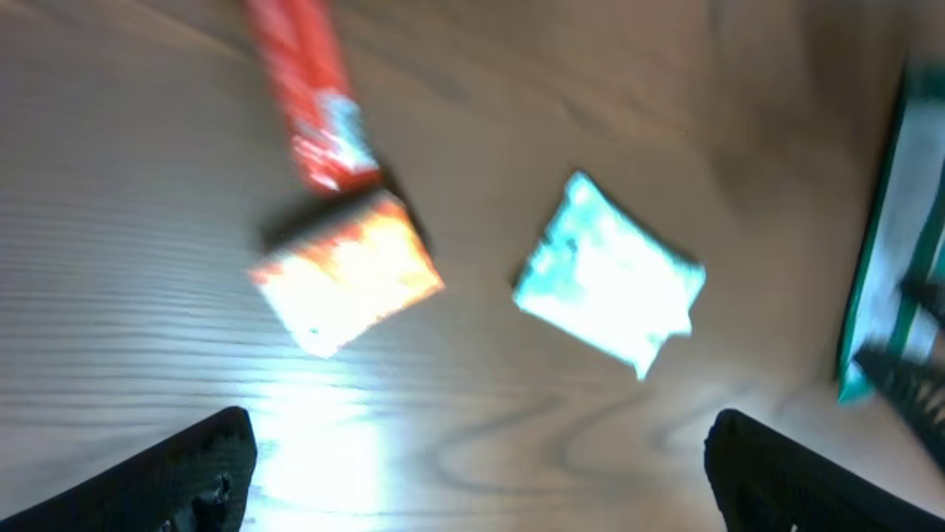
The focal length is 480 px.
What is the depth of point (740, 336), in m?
0.390
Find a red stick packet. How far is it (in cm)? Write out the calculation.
Position in the image: (300, 46)
Endpoints: (279, 101), (347, 80)
Span in the image = √((347 − 279)² + (101 − 80)²) = 71 px
Physical span ≈ 3.2 cm
Distance = focal length × physical span ÷ span in the image = 480 × 3.2 ÷ 71 = 21.6 cm
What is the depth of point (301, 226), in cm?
24.1
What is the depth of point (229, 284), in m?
0.235
